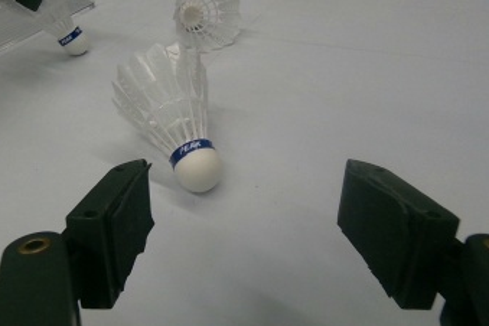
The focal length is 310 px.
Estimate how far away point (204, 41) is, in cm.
30.7
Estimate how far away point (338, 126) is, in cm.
20.1
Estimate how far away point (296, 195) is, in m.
0.167
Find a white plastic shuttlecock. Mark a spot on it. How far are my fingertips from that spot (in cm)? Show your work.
Where the fingertips would meet: at (245, 191), depth ≈ 11.2 cm
White plastic shuttlecock: at (160, 85), depth ≈ 17.2 cm
Forward = object depth − fingertip depth = 17.2 − 11.2 = 6.0 cm
Right of the fingertips ≈ -4.1 cm
Down from the fingertips ≈ -5.4 cm
Total distance = √(forward² + right² + down²) = √(6.0² + (-4.1)² + (-5.4)²) = 9.1 cm
